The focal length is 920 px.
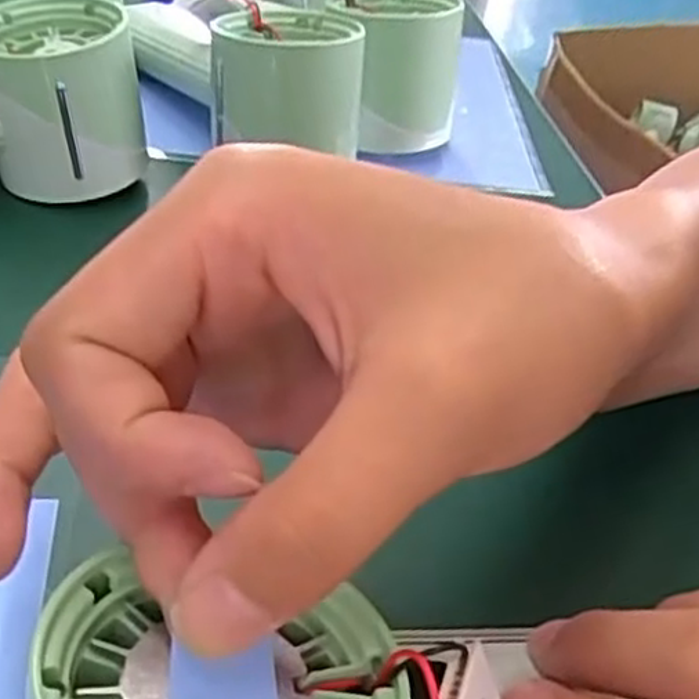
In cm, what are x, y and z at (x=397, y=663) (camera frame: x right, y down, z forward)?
(0.8, 5.4, 15.4)

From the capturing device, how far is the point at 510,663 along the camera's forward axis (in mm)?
190

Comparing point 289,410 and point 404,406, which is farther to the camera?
point 289,410

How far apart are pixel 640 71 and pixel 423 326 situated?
1668 mm

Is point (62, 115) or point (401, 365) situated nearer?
point (401, 365)

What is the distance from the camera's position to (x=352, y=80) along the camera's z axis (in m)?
0.399

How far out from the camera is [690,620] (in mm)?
150

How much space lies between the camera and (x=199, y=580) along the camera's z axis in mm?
142

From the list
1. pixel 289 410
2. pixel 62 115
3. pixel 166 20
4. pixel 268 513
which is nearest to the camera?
pixel 268 513

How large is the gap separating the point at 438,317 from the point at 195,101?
325 mm

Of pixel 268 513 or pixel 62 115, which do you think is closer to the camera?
pixel 268 513

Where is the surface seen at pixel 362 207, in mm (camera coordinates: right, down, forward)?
(2, -23, 158)

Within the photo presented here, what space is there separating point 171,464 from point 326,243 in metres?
0.044

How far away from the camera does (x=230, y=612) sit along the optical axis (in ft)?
0.464

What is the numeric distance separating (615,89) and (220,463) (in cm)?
167.3

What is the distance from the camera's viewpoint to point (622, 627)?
163mm

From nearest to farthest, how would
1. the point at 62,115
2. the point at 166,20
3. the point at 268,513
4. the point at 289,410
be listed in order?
the point at 268,513 < the point at 289,410 < the point at 62,115 < the point at 166,20

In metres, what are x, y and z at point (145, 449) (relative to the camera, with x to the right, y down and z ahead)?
(-0.032, 0.016, 0.141)

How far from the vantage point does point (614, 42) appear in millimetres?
1628

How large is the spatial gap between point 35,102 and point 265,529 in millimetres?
267

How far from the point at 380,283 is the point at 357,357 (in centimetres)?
1.2

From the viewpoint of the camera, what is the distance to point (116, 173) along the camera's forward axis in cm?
38.2

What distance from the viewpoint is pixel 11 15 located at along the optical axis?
14.98 inches
